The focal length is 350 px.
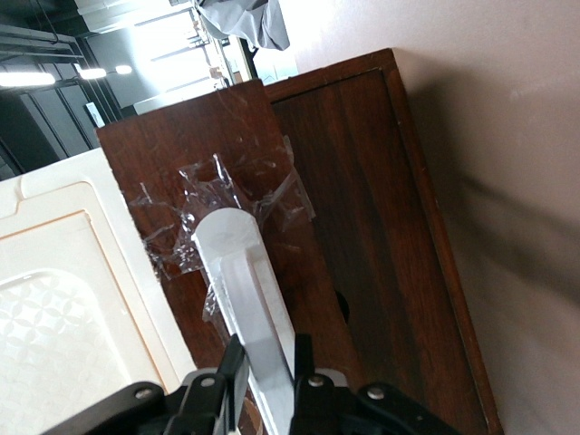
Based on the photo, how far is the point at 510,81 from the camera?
0.169m

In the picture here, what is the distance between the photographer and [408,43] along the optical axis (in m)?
0.241

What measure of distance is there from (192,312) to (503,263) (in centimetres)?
19.3

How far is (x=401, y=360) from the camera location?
0.295 m

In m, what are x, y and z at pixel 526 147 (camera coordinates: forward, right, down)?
(0.174, 0.117, -0.038)

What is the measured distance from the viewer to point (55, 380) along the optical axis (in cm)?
27.2

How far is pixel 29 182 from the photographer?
0.835 ft

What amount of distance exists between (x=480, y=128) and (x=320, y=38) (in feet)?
0.899

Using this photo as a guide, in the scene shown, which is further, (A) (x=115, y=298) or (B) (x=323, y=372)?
(A) (x=115, y=298)

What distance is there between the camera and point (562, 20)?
0.447 ft

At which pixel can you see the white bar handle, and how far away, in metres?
(246, 290), 0.142 metres

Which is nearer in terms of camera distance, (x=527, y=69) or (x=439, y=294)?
(x=527, y=69)

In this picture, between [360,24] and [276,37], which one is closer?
[360,24]

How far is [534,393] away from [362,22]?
1.027 ft

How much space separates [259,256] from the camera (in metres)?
0.158

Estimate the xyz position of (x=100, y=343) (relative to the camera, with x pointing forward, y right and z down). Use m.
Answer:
(0.272, -0.150, 0.094)

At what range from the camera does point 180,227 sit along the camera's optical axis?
0.165 metres

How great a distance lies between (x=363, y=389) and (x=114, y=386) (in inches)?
9.67
